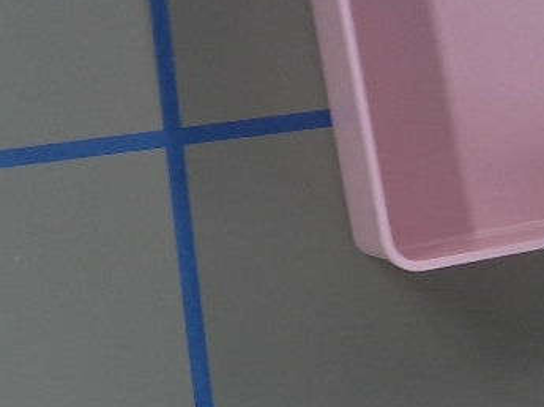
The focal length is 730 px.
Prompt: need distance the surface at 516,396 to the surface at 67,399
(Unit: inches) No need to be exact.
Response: 10 inches

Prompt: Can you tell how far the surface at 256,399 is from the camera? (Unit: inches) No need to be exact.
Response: 15 inches

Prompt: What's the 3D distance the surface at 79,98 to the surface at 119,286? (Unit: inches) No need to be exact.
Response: 4 inches

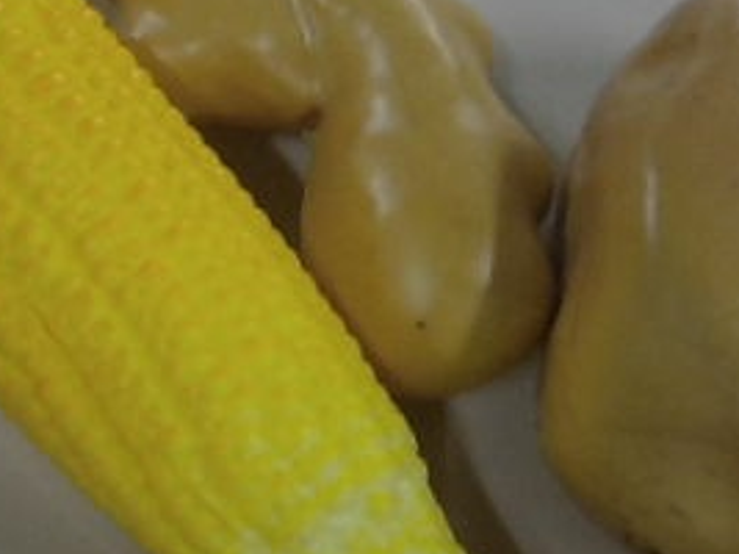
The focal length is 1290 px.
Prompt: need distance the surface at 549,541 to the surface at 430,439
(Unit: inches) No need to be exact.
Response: 1 inch

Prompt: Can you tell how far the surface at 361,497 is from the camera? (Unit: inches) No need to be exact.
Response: 6 inches

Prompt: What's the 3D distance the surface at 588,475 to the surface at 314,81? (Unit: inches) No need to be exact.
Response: 3 inches

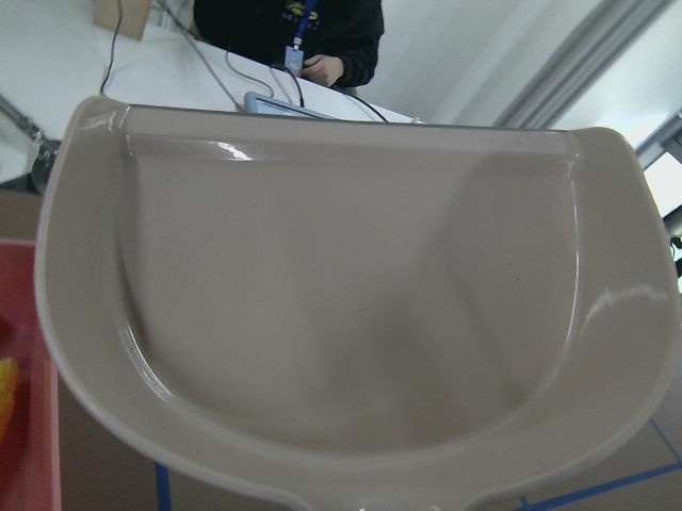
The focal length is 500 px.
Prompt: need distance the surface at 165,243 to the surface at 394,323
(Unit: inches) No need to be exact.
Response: 4 inches

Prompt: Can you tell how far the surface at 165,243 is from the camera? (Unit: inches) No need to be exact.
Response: 9 inches

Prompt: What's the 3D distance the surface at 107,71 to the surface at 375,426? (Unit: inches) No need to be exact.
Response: 36 inches

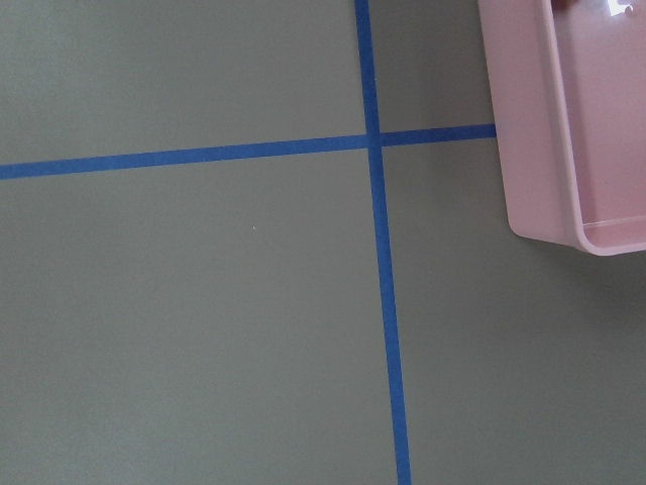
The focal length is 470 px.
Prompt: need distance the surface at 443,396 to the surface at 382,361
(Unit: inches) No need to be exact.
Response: 2 inches

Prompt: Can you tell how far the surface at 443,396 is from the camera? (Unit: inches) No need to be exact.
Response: 14 inches

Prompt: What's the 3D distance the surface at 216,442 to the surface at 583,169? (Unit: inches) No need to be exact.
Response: 13 inches

